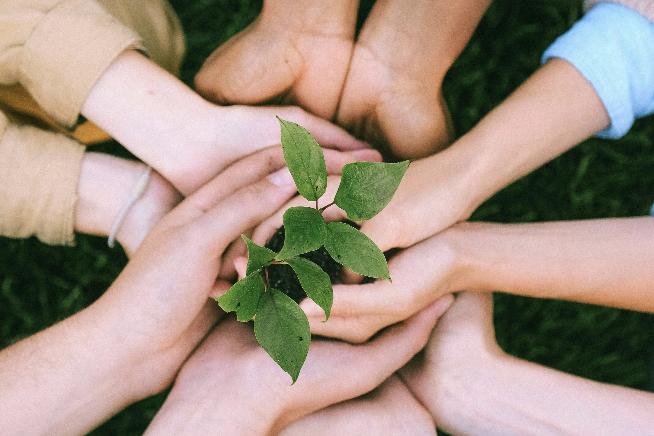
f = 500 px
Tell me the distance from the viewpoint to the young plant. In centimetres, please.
about 27.9 cm
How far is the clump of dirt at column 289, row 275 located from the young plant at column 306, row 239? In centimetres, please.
about 14.0 cm
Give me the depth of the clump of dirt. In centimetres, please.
about 41.3 cm
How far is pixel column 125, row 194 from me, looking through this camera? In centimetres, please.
about 53.5 cm
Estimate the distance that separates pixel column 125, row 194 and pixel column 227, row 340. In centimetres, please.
about 19.5 cm
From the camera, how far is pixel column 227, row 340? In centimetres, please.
about 47.4 cm
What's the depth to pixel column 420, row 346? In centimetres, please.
about 47.8 cm
